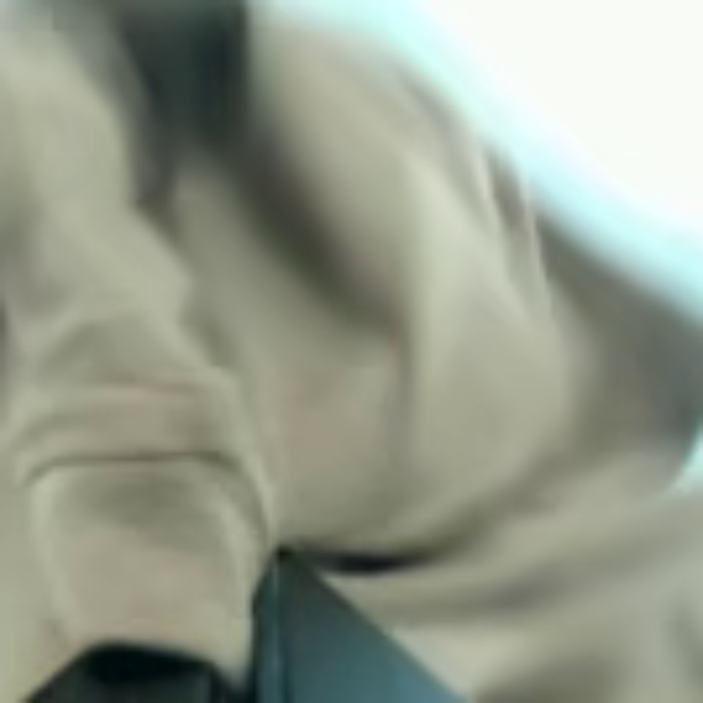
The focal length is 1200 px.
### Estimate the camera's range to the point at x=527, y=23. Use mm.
about 293 mm

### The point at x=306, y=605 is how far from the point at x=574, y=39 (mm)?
about 177 mm

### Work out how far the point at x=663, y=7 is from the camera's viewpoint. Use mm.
about 291 mm

